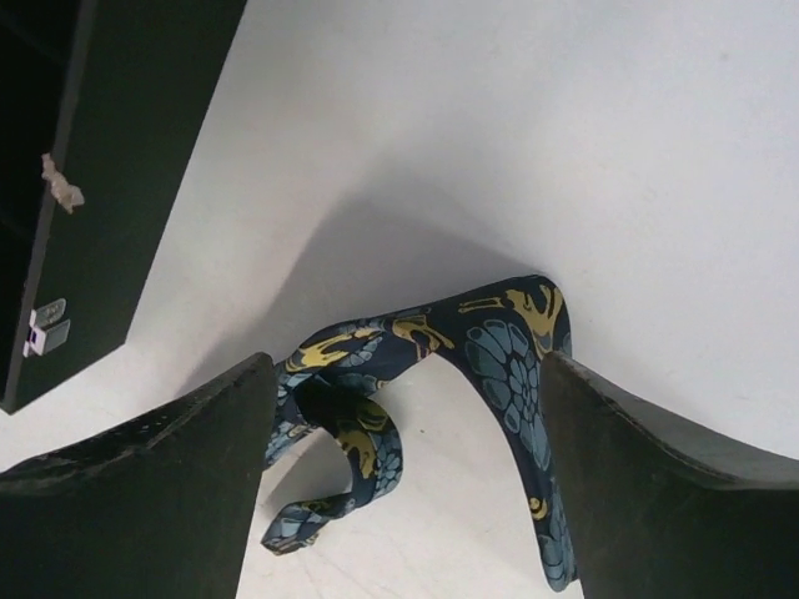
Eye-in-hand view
how far is the fabric at (493, 327) off the gripper centerline, left or right?
Options: 3.2 cm to the left | 3.2 cm to the right
3.2 cm to the right
Measured only along the gripper's pointing direction, how far away from the fingertips is the fabric at (493, 327)?
Options: 3.4 cm | 6.1 cm
3.4 cm
